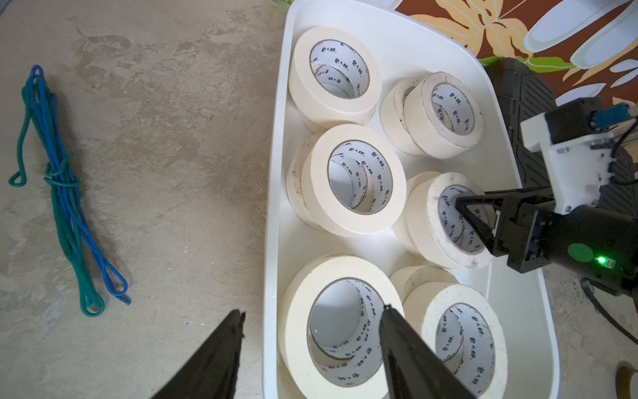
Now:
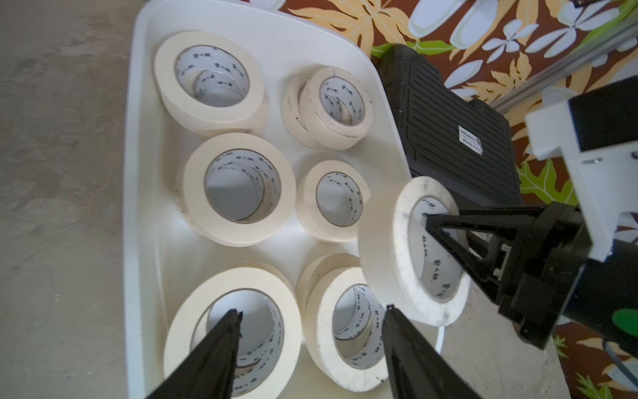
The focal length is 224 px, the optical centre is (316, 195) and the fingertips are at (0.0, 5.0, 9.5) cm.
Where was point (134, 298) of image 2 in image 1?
[275, 262]
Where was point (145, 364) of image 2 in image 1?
[276, 329]
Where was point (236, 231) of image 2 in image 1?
[350, 219]
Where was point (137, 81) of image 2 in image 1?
[286, 66]
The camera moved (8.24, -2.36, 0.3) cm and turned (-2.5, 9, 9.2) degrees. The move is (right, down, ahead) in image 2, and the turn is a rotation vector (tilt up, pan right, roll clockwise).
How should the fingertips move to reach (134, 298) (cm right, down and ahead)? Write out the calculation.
In image 1: (275, 262)
Lens distortion: small
Corrected for the turn = (275, 262) rotated by (2.5, -9, -9.2) degrees = (249, 263)
Disparity in x = 249 - 134 = 115 px
Pixels from centre = 249 - 316 = -67 px
Depth = (focal length * move right - pixels from centre * move ahead) / disparity = (224 * 8.24 - (-67) * 0.3) / 115 = (1845.76 - (-20.1)) / 115 = 1865.86 / 115 = 16.2 cm
Right of the camera ~ -13.2 cm
Down from the camera ~ 7.0 cm
Offset = (right, down, depth) - fingertips = (-13.2, 7.0, 16.2) - (0.0, 5.0, 9.5) = (-13.2, 2.0, 6.7) cm
Would the fingertips close on that exact spot? no
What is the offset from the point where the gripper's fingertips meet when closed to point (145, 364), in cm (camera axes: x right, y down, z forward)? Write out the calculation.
In image 1: (276, 329)
Lens distortion: small
Corrected for the turn = (276, 329) rotated by (2.5, -9, -9.2) degrees = (262, 328)
Disparity in x = 262 - 145 = 117 px
Pixels from centre = 262 - 316 = -54 px
Depth = (focal length * move right - pixels from centre * move ahead) / disparity = (224 * 8.24 - (-54) * 0.3) / 117 = (1845.76 - (-16.2)) / 117 = 1861.96 / 117 = 15.9 cm
Right of the camera ~ -12.2 cm
Down from the camera ~ 11.2 cm
Offset = (right, down, depth) - fingertips = (-12.2, 11.2, 15.9) - (0.0, 5.0, 9.5) = (-12.2, 6.2, 6.4) cm
Would the fingertips close on that exact spot? no
